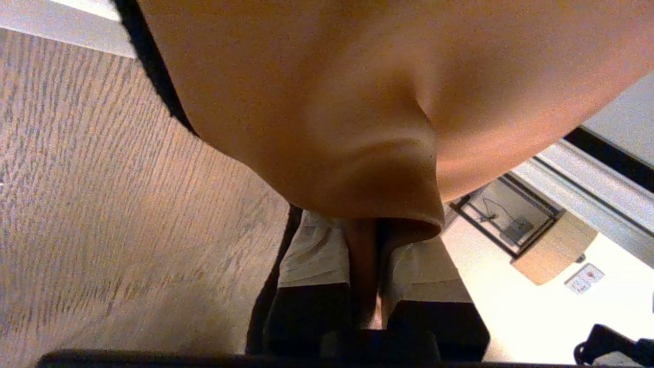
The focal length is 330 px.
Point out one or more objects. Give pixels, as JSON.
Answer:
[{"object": "rust fabric", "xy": [357, 102]}]

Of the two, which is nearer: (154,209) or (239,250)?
(154,209)

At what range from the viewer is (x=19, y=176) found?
0.191 metres

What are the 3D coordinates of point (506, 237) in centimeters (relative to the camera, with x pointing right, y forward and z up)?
(132.6, 243.4, -36.6)

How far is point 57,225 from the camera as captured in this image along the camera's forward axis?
22.7 centimetres

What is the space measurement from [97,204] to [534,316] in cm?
279.8

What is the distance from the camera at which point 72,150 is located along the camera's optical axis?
0.204 meters

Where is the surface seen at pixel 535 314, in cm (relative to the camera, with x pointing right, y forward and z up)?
(147.9, 231.9, -89.5)

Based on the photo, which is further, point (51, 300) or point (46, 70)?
point (51, 300)

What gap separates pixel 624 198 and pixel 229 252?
0.514 m

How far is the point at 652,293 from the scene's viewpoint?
2037 millimetres

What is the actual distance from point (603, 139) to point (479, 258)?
7.539ft

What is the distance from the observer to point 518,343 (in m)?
2.360

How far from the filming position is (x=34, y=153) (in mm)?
190

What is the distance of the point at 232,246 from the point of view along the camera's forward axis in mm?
424

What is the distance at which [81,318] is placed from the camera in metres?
0.302

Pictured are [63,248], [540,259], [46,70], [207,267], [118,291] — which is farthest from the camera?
[540,259]

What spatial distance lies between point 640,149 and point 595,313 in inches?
95.47
